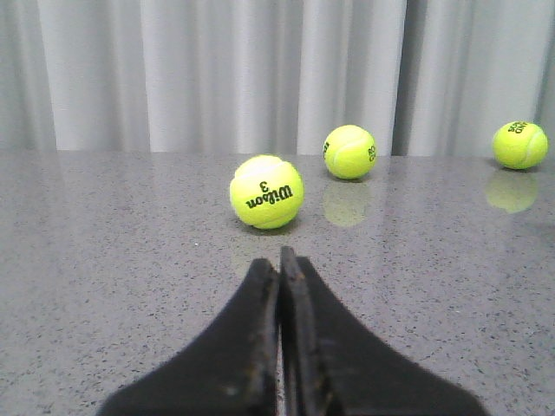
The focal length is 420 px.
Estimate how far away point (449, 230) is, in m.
0.404
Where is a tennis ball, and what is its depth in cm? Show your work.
Location: (266, 190)
Edge pixels: (230, 191), (303, 191)
Span in the image = 303 - 230 = 73 px
True span ≈ 6.6 cm
Distance = focal length × true span / span in the image = 420 × 6.6 / 73 = 38.0 cm
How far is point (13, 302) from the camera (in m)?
0.283
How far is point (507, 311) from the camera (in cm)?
28.1
